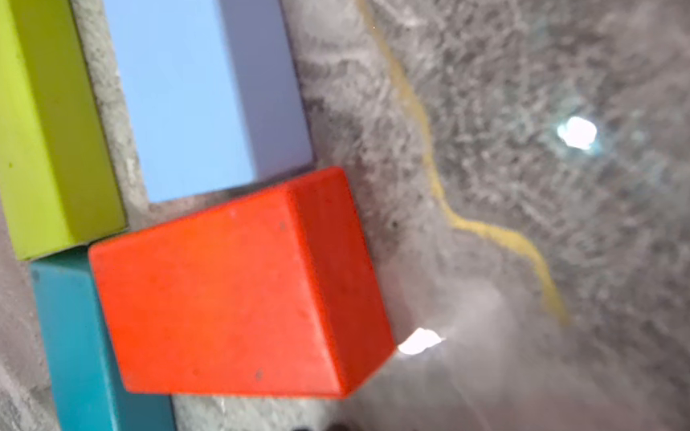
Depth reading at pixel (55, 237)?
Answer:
Roughly 4.7 in
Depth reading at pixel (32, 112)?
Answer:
Roughly 4.5 in
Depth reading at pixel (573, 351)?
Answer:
Roughly 2.9 in
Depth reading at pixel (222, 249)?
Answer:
Roughly 3.4 in
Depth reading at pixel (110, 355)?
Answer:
Roughly 4.7 in
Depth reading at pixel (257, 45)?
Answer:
Roughly 3.2 in
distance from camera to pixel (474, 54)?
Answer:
Roughly 2.8 in
